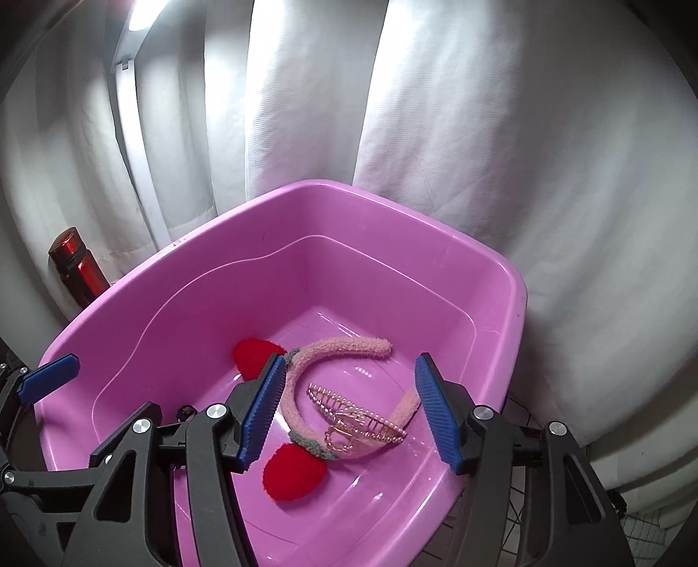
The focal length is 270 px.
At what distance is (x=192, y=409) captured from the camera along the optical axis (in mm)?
250

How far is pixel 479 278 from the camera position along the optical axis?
21.4 cm

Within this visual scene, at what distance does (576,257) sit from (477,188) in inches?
4.84

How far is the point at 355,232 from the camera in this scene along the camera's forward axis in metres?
0.278

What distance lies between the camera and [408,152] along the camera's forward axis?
210 millimetres

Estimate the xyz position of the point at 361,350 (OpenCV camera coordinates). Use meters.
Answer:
(0.013, 0.066, 0.330)

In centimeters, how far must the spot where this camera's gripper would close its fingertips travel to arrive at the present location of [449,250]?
14.9

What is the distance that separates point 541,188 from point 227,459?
0.912 feet

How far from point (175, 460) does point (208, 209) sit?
509mm

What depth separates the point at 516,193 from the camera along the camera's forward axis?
0.193m

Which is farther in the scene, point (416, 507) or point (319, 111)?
point (319, 111)

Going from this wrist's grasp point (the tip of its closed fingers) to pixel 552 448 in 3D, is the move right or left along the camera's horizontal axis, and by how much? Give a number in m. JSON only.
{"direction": "right", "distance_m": 0.060}

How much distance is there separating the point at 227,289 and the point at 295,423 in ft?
0.493

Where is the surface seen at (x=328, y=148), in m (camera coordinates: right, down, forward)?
(-0.025, -0.163, 0.262)

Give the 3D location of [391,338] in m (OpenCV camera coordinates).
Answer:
(0.050, 0.051, 0.330)

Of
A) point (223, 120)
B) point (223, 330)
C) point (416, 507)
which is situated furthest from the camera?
point (223, 120)

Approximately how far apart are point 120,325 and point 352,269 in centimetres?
24.9

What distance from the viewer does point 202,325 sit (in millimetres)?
239

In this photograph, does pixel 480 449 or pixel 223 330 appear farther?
pixel 223 330

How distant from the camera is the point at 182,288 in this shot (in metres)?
0.203

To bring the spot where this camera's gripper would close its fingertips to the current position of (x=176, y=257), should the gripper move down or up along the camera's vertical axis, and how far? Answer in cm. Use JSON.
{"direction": "up", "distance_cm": 7.0}

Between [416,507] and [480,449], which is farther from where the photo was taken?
[416,507]

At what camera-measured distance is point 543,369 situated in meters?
0.258

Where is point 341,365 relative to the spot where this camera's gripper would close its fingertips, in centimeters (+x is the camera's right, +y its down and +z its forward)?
(-1.3, 4.8, 19.8)

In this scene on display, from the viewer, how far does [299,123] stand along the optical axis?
21.7 centimetres

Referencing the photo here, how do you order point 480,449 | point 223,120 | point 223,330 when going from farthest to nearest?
point 223,120
point 223,330
point 480,449

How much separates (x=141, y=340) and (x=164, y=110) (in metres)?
0.346
